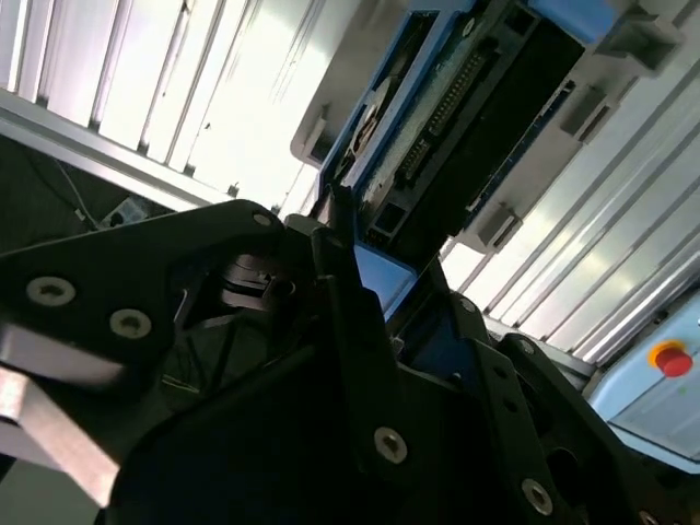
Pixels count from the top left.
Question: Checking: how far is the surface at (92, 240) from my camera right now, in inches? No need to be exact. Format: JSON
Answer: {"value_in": 3}

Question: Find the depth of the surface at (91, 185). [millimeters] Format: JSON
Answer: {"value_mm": 1229}

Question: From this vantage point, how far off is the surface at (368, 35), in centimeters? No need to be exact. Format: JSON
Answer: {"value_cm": 32}

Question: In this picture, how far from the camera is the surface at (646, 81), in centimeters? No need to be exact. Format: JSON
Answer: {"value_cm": 34}

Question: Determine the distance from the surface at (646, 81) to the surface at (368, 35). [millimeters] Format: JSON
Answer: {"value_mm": 225}

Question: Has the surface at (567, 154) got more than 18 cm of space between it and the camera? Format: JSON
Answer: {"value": true}

